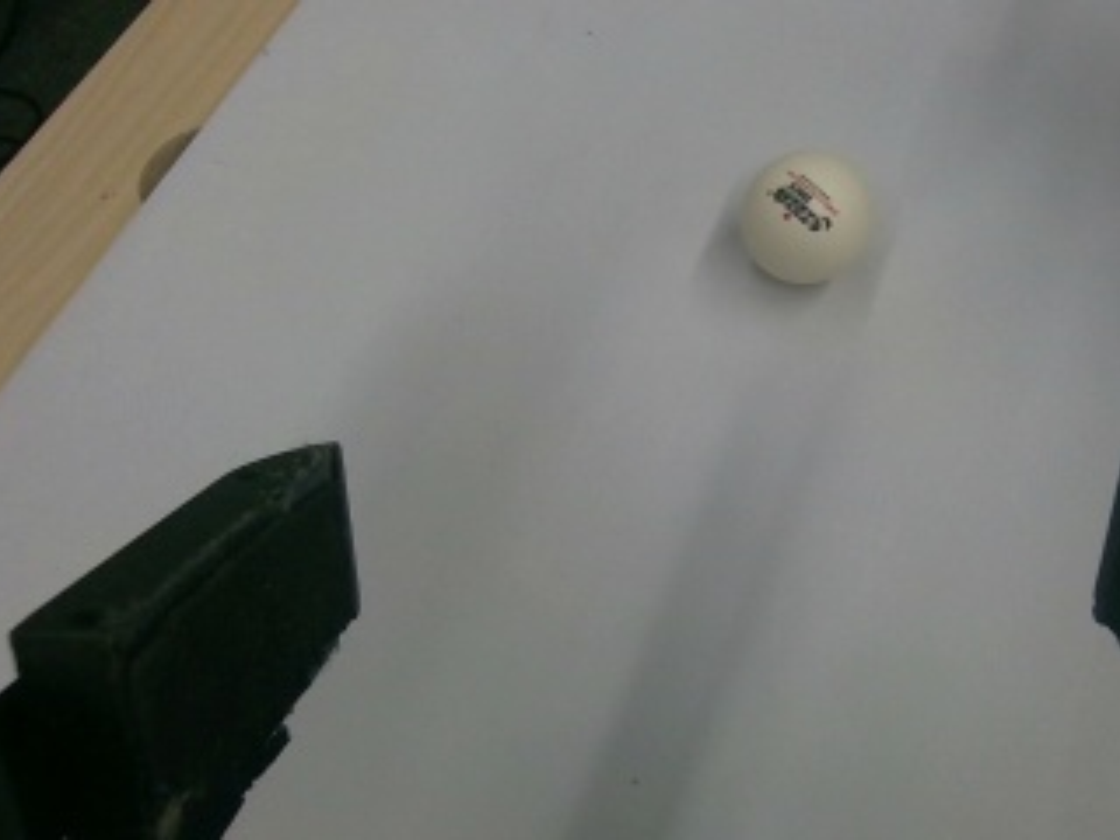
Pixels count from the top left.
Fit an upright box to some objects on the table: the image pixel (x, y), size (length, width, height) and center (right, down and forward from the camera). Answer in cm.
white ping pong ball: [806, 218], [3.6, 3.4, 4.1], [7.5, -5.5, 22.8] cm

